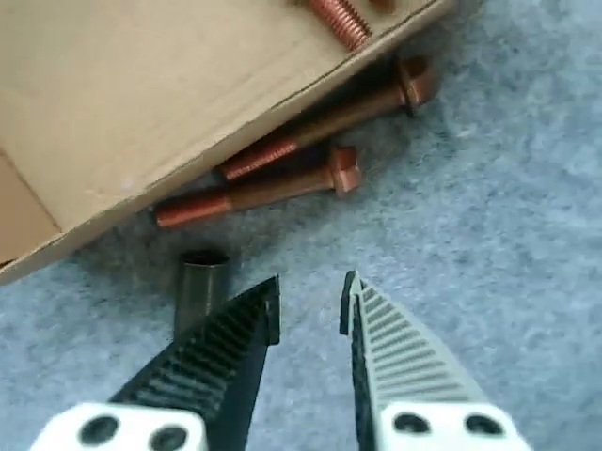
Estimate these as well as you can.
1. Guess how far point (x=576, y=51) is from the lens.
13.4 centimeters
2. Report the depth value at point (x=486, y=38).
13.5 centimeters
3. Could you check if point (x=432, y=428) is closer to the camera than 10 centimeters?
yep
